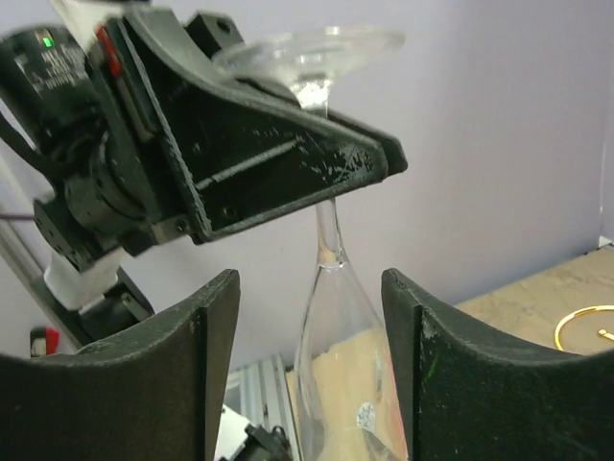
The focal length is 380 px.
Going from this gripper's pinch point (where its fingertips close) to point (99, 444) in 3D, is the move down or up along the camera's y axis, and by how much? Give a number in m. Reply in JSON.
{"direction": "down", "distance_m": 0.017}

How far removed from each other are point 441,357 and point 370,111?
23.44 inches

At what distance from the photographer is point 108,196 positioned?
0.203m

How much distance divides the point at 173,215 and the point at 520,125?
0.703 meters

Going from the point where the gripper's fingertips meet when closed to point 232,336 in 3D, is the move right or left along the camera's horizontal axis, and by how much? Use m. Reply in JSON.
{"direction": "left", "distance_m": 0.028}

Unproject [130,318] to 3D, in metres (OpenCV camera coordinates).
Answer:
(-0.228, 0.103, 0.467)

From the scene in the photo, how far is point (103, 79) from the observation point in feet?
0.505

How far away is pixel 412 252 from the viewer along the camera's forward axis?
29.30 inches

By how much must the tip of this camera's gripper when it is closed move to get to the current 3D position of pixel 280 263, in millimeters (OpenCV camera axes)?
(-60, 36, 555)

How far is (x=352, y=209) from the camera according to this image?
0.688 metres

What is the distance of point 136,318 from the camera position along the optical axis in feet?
1.538

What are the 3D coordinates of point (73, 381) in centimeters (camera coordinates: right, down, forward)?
(-3.1, 1.9, 4.8)

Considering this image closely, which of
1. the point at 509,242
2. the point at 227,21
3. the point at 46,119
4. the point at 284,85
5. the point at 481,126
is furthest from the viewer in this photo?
the point at 509,242

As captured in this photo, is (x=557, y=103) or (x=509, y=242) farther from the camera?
(x=509, y=242)

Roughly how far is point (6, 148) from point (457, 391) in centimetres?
75.1

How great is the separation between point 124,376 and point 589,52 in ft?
2.784

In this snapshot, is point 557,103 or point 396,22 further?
point 557,103

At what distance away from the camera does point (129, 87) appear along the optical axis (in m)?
0.152

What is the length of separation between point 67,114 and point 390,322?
0.202 metres

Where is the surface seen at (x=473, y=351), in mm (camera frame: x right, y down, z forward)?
(29, 21, 68)

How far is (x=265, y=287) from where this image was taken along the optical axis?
28.32 inches

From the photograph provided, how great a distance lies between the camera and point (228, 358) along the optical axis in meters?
0.130

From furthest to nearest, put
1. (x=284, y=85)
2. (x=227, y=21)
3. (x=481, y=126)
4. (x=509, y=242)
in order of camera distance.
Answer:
(x=509, y=242) > (x=481, y=126) > (x=227, y=21) > (x=284, y=85)

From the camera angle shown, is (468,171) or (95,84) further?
(468,171)

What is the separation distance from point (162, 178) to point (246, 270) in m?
0.545

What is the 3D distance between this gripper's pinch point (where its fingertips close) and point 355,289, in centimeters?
2.8

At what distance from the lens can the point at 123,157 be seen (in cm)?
16.5
